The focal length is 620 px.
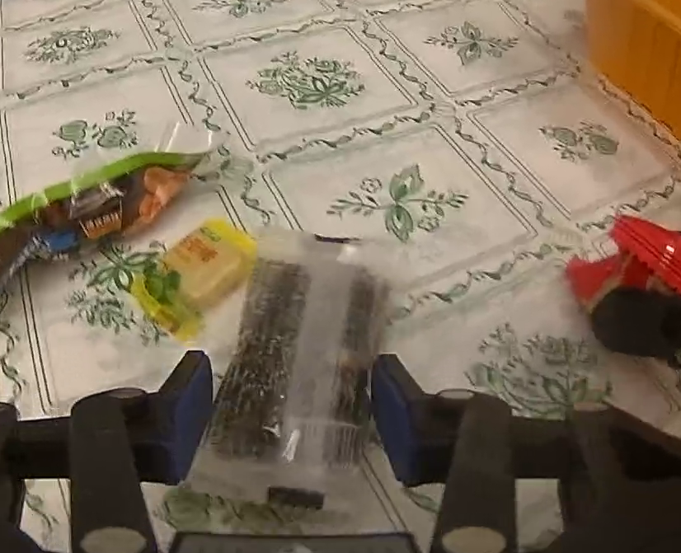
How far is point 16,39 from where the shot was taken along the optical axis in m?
0.297

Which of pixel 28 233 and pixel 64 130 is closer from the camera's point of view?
pixel 28 233

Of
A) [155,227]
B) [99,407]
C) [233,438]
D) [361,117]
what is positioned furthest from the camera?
[361,117]

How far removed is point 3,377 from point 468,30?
286 mm

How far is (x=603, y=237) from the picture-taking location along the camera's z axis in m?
0.229

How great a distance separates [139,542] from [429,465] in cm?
5.2

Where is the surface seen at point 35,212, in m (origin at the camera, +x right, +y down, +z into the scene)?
(-0.098, -0.019, 0.180)

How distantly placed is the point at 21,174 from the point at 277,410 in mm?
163

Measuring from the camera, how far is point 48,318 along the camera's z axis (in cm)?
19.2

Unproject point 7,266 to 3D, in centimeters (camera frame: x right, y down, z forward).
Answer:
(-10.5, -0.1, 17.5)

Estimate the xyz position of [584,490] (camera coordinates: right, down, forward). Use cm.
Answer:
(3.4, 3.0, 7.7)

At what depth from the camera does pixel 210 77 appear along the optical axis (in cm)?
27.7

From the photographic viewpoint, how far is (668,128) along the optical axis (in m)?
0.279

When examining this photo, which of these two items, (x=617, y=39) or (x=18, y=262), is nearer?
(x=18, y=262)

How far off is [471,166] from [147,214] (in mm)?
132

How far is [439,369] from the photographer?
0.624ft

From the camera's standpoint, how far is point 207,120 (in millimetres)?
258

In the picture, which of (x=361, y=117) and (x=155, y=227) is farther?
(x=361, y=117)

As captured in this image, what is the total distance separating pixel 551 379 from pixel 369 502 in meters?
0.071

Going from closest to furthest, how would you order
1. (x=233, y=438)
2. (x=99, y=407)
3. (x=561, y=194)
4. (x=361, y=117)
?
(x=99, y=407) < (x=233, y=438) < (x=561, y=194) < (x=361, y=117)

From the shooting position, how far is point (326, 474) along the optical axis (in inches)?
5.48

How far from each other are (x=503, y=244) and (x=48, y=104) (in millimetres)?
214

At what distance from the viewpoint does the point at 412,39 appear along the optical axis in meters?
0.309
